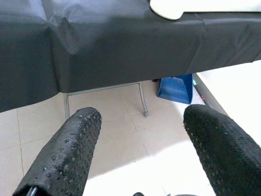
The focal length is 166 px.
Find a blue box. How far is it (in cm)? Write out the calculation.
Pixel: (176, 87)
Edges: (157, 89), (192, 89)
Size in pixels = 192 − 157 = 35 px
True size ≈ 23.3 cm
Depth = focal length × true size ÷ size in pixels = 166 × 23.3 ÷ 35 = 110.5 cm
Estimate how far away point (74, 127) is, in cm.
7.1
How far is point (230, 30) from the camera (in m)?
0.34
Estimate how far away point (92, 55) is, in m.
0.26
